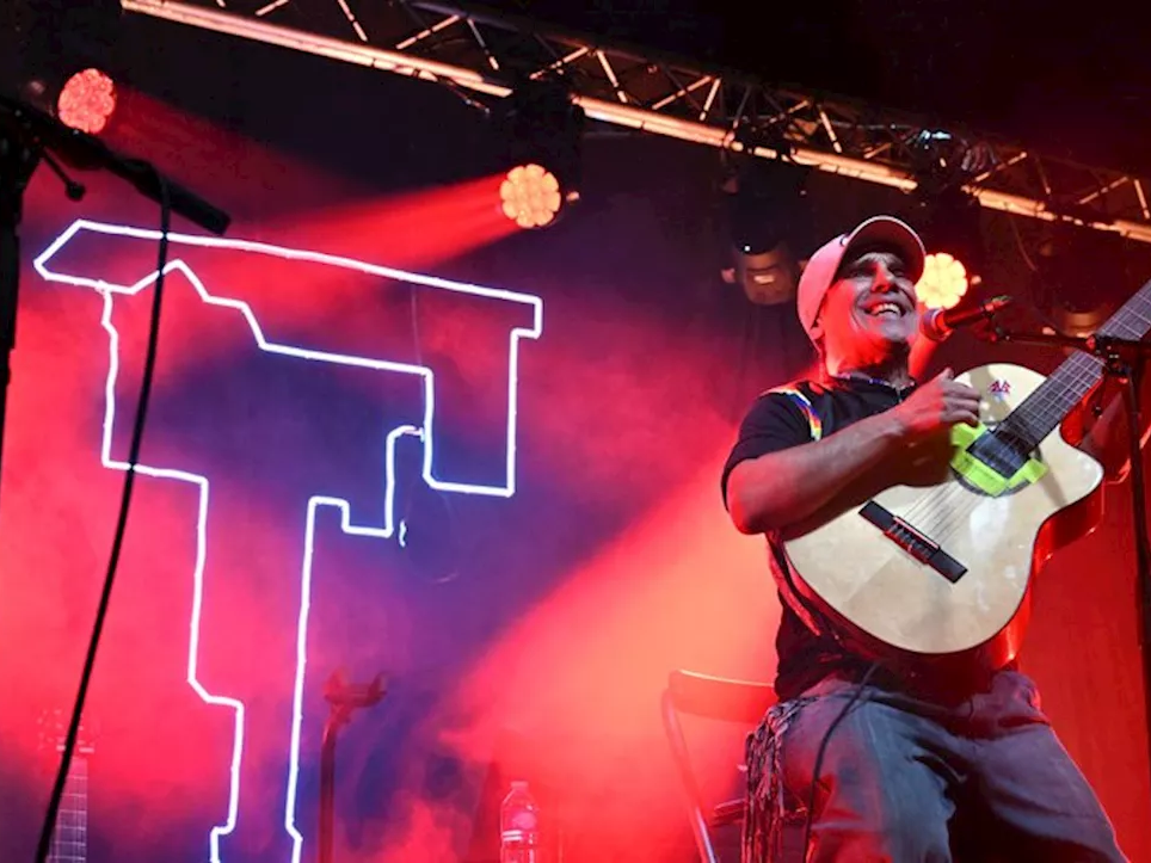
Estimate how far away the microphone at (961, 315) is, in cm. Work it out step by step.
Opposite edges: (920, 321), (1011, 302)
Actual span across the line of sight ≈ 22.7 cm
Span in pixels = √((1011 - 920)² + (321 - 302)²) = 93 px
Focal length ≈ 1390 px
Distance from the camera = focal length × actual span / span in pixels = 1390 × 22.7 / 93 = 339.3 cm
